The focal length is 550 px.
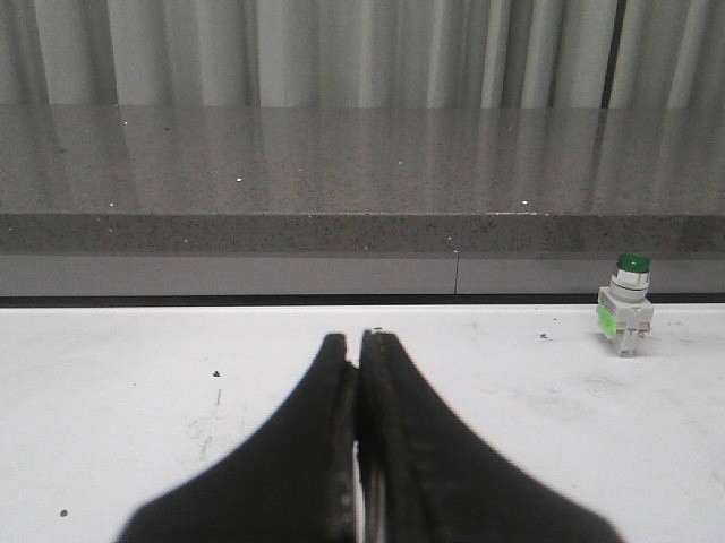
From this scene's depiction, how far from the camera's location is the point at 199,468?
351 mm

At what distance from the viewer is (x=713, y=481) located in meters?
0.337

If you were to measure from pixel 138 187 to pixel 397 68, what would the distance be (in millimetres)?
660

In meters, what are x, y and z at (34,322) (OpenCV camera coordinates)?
(-0.295, 0.069, 0.502)

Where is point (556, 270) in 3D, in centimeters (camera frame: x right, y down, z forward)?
(18.6, 2.4, 53.5)

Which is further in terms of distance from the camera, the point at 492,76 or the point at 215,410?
the point at 492,76

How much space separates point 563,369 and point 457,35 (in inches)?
30.78

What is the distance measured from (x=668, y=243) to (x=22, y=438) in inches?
21.36

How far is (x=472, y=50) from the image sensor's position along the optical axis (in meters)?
1.070

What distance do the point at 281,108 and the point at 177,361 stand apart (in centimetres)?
72.5

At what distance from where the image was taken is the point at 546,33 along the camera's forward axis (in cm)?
104.5

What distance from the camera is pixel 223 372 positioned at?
434mm

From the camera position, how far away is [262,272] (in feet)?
1.738

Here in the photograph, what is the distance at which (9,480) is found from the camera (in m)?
0.332

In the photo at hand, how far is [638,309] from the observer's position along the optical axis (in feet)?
1.443

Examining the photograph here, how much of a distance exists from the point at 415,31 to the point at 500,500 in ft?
3.572

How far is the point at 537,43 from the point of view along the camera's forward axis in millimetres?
1049

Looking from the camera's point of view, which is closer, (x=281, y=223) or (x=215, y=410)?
(x=215, y=410)

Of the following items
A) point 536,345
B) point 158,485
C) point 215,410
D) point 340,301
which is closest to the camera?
point 158,485

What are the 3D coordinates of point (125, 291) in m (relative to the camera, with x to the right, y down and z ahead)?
(-0.228, 0.043, 0.534)

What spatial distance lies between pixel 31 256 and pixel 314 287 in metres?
0.260

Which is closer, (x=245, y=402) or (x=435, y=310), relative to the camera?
(x=245, y=402)

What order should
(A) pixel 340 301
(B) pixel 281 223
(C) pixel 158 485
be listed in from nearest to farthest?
(C) pixel 158 485
(B) pixel 281 223
(A) pixel 340 301
